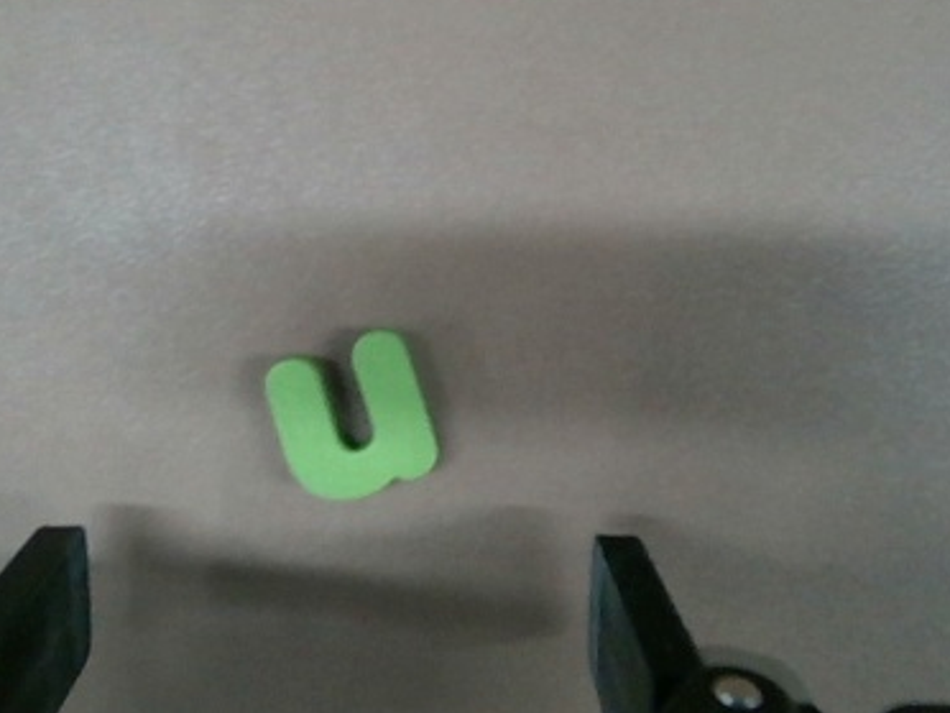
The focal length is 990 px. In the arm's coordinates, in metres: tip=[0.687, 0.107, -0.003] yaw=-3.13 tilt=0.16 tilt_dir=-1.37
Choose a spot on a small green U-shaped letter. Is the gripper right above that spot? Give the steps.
Small green U-shaped letter: at (338, 468)
Spot straight below the gripper: (339, 592)
Offset right in the picture ≈ 0.001 m
Offset up in the picture ≈ 0.022 m
Picture right, in the arm's axes = (cos(yaw), sin(yaw)) = (cos(-3.13), sin(-3.13)) = (-1.000, -0.012)
Picture up, in the arm's axes = (-sin(yaw), cos(yaw)) = (0.012, -1.000)
Move = offset right × picture right + offset up × picture up = 0.001 × (-1.000, -0.012) + 0.022 × (0.012, -1.000) = (-0.001, -0.022) m
New position = tip + move = (0.687, 0.107) + (-0.001, -0.022) = (0.686, 0.085) m
Distance to move = √((-0.001)² + (-0.022)²) = 0.022 m
Lined up (within 0.02 m)? 0.022 ≥ 0.02, so no
